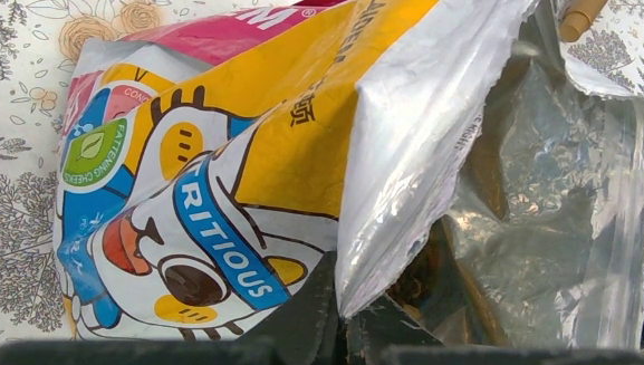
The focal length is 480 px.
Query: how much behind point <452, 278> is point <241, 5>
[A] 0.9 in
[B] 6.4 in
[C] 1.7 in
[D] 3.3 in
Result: B
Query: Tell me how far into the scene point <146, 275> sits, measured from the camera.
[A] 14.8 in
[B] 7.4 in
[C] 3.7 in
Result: B
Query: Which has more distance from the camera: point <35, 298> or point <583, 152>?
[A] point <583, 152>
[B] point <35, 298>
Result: B
